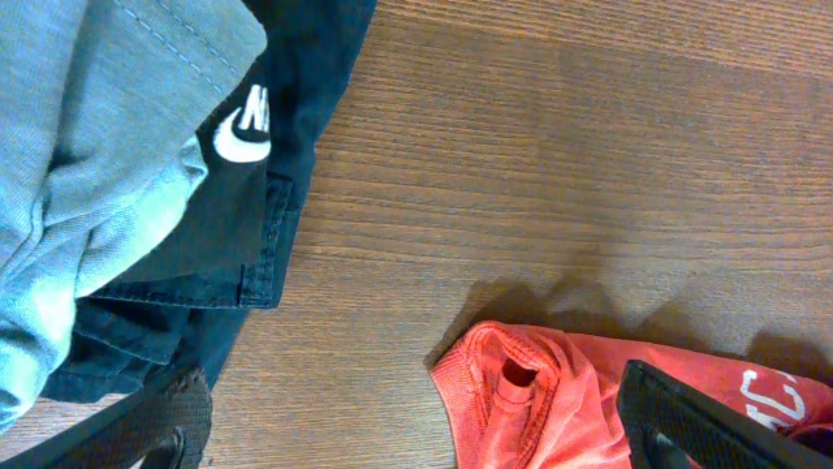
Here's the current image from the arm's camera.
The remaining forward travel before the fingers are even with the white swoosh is six centimetres.
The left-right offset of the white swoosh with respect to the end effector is five centimetres left.
